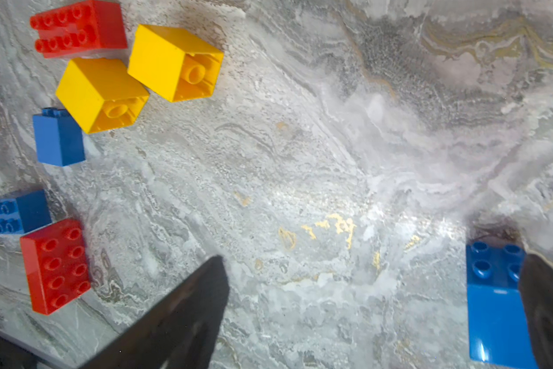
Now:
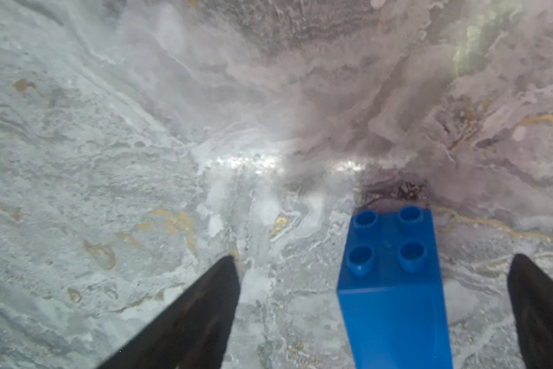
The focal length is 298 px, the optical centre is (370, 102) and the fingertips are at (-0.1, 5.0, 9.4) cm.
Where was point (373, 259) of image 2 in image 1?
[491, 269]
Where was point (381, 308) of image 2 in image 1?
[494, 304]
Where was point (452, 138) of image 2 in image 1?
[546, 202]
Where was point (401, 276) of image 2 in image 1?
[510, 283]
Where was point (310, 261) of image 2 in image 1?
[429, 273]
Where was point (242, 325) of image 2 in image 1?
[367, 314]
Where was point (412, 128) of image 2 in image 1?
[518, 190]
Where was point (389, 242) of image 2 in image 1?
[498, 263]
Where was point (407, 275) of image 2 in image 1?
[514, 283]
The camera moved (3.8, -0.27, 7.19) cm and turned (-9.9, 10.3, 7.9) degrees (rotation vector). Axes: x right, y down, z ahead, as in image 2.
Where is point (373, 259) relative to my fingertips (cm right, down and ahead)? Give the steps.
Match in image 1: (491, 269)
Lens distortion: small, but non-square pixels can throw off triangulation
Depth by eye ≈ 9.2 cm
Right of the camera ≈ 0.1 cm
Down from the camera ≈ 4.6 cm
From the fingertips = (right, down, depth) − fingertips = (0.1, 4.6, 9.2) − (-0.1, 5.0, 9.4) = (0.2, -0.4, -0.2) cm
Would closing now pinch that exact spot? yes
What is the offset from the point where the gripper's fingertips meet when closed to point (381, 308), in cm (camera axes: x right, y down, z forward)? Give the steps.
Match in image 1: (494, 304)
Lens distortion: small
Corrected for the turn = (494, 304) rotated by (9.9, -10.3, -7.9) degrees = (446, 215)
Parallax in y = 215 − 308 = -93 px
Pixels from centre = 215 − 102 = 113 px
Depth = (focal length × move down − pixels from centre × move ahead) ÷ parallax = (298 × (-0.27) − 113 × 7.19) ÷ (-93) = (-80.46 − 812.47) ÷ (-93) = -892.93 ÷ (-93) = 9.6 cm
Right of the camera ≈ 0.4 cm
Down from the camera ≈ 6.2 cm
From the fingertips = (right, down, depth) − fingertips = (0.4, 6.2, 9.6) − (-0.1, 5.0, 9.4) = (0.5, 1.2, 0.2) cm
Would closing now pinch that exact spot? maybe
